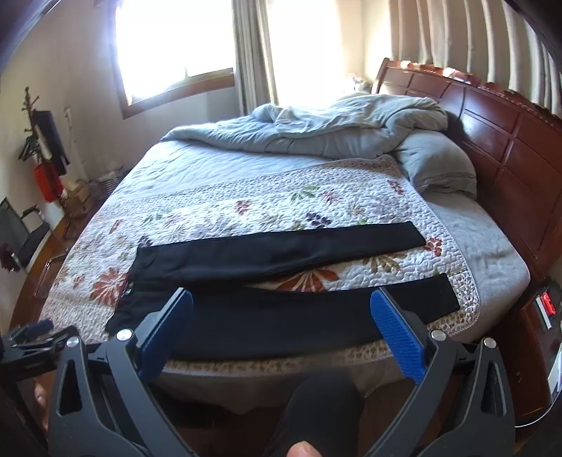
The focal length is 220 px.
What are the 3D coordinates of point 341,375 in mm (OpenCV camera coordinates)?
(112, 277, 332)

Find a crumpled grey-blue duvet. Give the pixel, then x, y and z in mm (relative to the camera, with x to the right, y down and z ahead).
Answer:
(316, 133), at (164, -468, 966)

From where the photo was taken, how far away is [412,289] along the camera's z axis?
44.5 centimetres

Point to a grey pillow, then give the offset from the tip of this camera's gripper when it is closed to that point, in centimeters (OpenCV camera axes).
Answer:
[436, 165], offset (62.0, -30.0, 55.1)

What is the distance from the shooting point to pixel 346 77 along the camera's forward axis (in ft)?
5.908

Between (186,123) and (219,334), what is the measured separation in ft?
7.384

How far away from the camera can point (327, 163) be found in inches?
37.28

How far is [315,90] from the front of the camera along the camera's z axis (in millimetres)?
1854

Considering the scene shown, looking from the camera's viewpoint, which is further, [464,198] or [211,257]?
[464,198]

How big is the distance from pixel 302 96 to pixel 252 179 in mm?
1500

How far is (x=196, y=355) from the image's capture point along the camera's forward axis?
14.76 inches

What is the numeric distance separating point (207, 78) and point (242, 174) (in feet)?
5.300

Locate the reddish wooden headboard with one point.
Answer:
(498,140)

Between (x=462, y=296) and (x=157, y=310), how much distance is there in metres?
0.796

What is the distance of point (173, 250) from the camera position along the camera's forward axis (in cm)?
61.4

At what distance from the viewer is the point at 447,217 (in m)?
0.622

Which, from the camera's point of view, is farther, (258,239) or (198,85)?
(198,85)

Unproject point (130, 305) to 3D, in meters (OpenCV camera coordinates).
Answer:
(-0.414, 0.205, 0.453)

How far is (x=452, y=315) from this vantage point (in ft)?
1.244

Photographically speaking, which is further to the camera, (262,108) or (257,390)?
(262,108)
